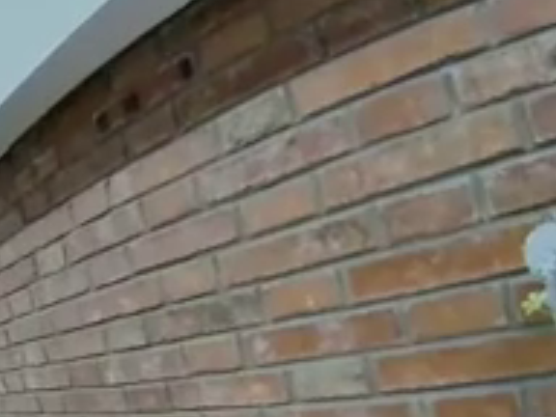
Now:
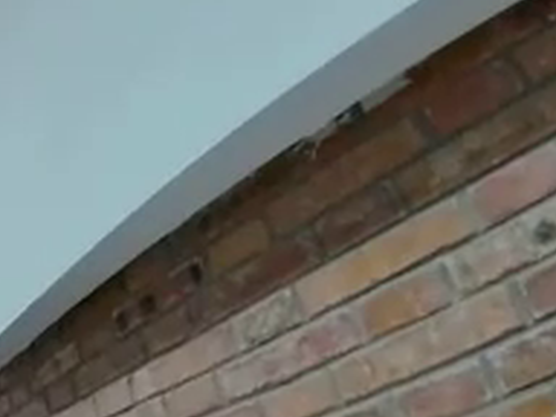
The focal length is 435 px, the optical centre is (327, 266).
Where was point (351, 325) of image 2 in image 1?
[344, 130]
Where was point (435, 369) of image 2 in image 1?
[425, 182]
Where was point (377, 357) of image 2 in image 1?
[366, 165]
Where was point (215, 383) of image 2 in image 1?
[195, 186]
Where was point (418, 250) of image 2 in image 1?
[424, 56]
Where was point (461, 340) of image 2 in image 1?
[456, 155]
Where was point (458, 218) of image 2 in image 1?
[473, 28]
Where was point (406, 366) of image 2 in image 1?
[395, 177]
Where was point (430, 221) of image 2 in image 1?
[441, 28]
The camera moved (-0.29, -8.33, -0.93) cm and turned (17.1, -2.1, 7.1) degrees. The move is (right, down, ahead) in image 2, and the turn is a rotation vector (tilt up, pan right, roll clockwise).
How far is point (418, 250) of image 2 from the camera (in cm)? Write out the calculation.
Same point in image 1: (424, 56)
Lens distortion: too large to triangulate
Depth ≈ 50.3 cm
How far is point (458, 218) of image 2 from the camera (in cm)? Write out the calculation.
Same point in image 1: (473, 28)
Lens distortion: too large to triangulate
Depth ≈ 48.3 cm
